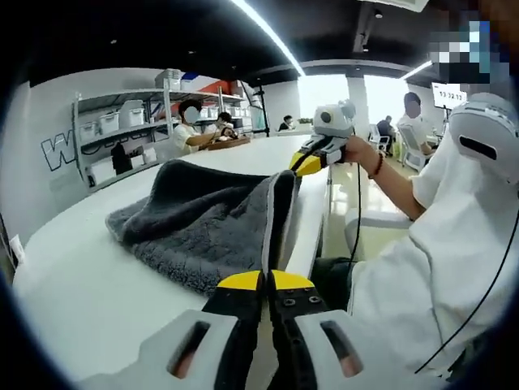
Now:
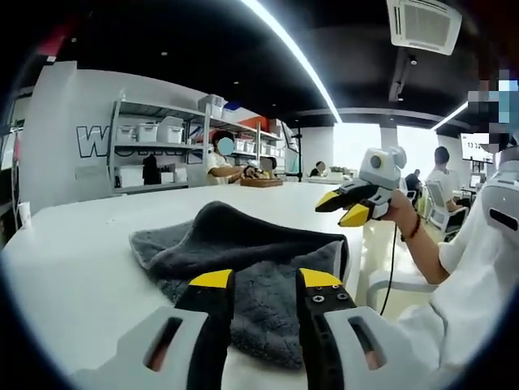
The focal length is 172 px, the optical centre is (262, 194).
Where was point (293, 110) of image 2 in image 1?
[254, 69]
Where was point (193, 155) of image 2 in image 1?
[158, 132]
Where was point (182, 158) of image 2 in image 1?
[148, 138]
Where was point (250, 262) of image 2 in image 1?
[208, 210]
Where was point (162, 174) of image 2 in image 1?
[132, 159]
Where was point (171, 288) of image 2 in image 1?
[140, 249]
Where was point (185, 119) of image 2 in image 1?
[144, 99]
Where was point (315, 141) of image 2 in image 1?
[280, 96]
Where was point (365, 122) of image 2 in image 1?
[330, 73]
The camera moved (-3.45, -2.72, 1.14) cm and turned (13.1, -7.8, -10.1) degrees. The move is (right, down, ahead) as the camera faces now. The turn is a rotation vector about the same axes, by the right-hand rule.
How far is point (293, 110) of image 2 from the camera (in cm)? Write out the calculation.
Same point in image 1: (254, 69)
Lens distortion: too large to triangulate
Depth ≈ 478.3 cm
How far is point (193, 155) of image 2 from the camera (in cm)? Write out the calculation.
Same point in image 1: (158, 132)
Lens distortion: too large to triangulate
Depth ≈ 304.1 cm
